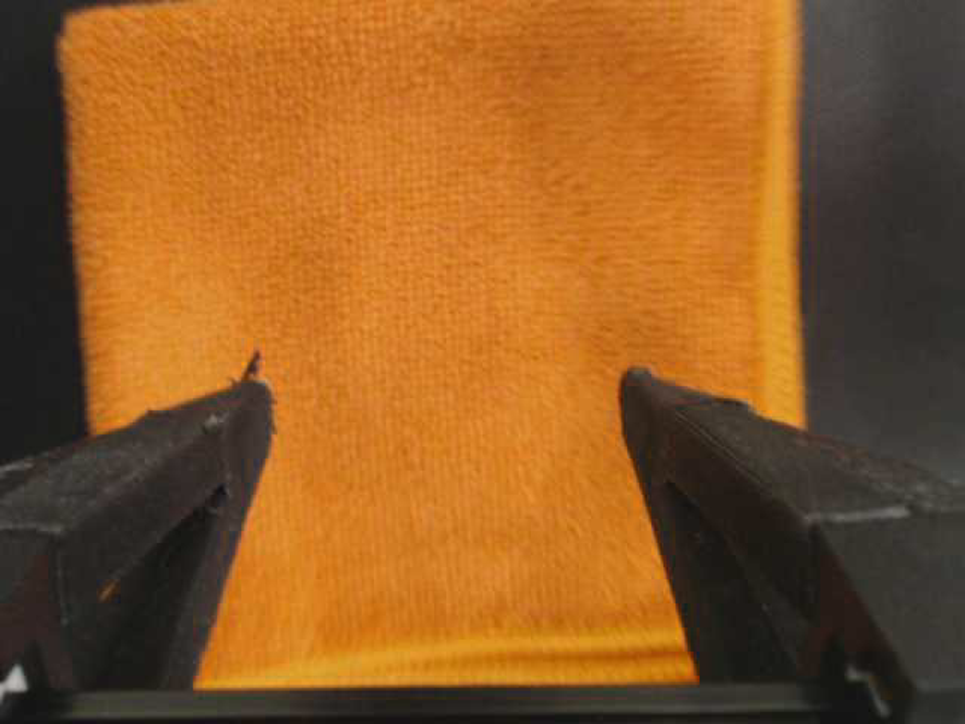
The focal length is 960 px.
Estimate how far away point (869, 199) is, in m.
0.191
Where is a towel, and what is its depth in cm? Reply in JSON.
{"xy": [453, 270], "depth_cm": 18.6}
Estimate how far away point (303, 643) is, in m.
0.194
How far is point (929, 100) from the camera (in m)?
0.188
